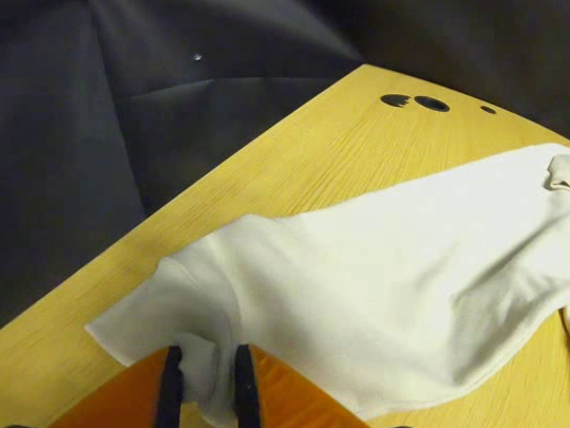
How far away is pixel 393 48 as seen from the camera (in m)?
0.490

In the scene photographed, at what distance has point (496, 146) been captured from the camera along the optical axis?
36.3 centimetres

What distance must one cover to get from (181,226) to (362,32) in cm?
49.5

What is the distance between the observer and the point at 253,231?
182mm

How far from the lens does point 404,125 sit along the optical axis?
0.366 m

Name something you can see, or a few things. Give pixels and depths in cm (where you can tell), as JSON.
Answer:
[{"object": "cream garment", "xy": [384, 290]}, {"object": "wooden desk", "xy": [279, 163], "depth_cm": 28.0}]

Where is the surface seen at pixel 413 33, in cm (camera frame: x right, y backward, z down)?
(22.5, -44.8, -32.2)

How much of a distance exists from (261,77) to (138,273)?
0.486 metres

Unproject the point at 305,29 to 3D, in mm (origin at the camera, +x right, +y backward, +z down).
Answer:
(51, -490, -348)

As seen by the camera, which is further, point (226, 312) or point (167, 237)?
point (167, 237)

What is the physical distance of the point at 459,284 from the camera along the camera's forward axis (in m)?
0.184

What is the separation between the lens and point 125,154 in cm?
49.1

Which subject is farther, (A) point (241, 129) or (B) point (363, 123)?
(A) point (241, 129)

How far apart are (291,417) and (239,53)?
0.570 metres

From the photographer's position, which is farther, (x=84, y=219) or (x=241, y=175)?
(x=84, y=219)

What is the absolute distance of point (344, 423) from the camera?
0.082 meters

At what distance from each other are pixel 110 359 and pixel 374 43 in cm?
59.8

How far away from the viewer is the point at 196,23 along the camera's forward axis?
455 mm
